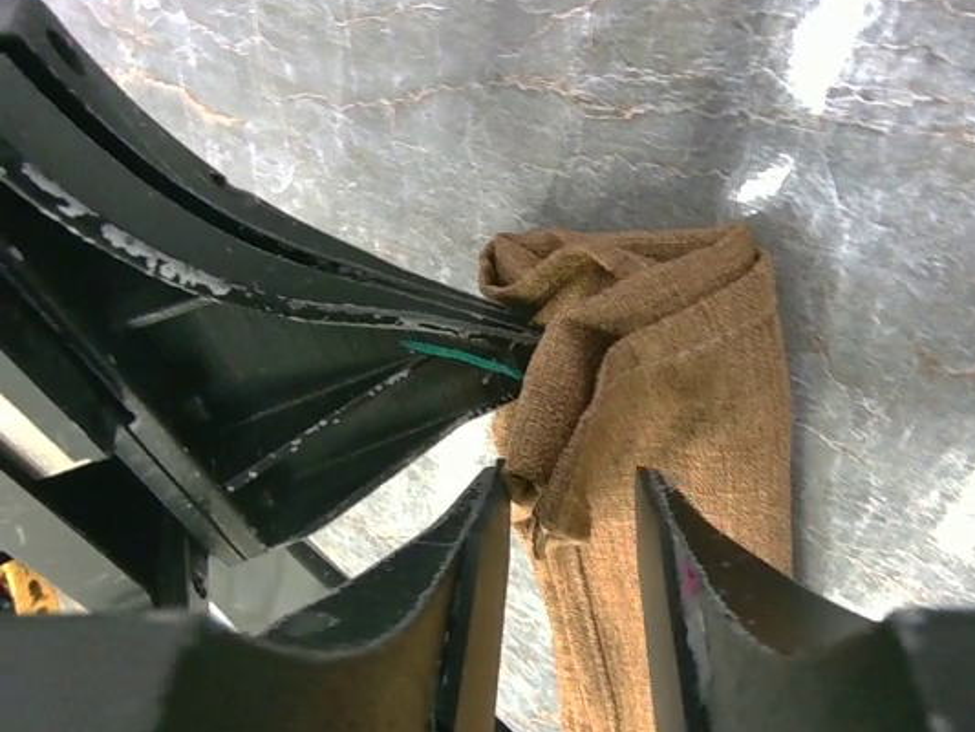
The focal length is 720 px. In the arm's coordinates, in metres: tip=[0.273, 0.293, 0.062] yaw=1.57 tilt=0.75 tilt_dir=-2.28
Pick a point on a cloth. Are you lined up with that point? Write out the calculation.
Cloth: at (655, 372)
Going straight down, the gripper lands at: (572, 484)
Error right in the picture: about 0.007 m
Error up in the picture: about 0.020 m
Picture right, in the arm's axes = (cos(yaw), sin(yaw)) = (cos(1.57), sin(1.57)) = (0.001, 1.000)
Picture up, in the arm's axes = (-sin(yaw), cos(yaw)) = (-1.000, 0.001)
Move = error right * picture right + error up * picture up = 0.007 * (0.001, 1.000) + 0.020 * (-1.000, 0.001) = (-0.020, 0.007) m
Goal = tip + move = (0.273, 0.293) + (-0.020, 0.007) = (0.253, 0.300) m
Distance to move = sqrt((-0.020)^2 + 0.007^2) = 0.021 m
Lined up (within 0.02 m)? 0.021 >= 0.02, so no
